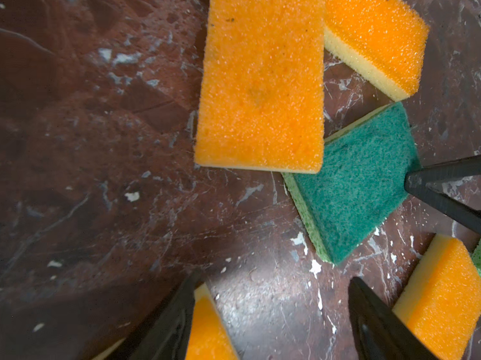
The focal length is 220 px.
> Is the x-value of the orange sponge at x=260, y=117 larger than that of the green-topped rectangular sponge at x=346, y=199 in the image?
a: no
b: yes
a
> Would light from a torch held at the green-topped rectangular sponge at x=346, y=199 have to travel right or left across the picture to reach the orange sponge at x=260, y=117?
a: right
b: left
b
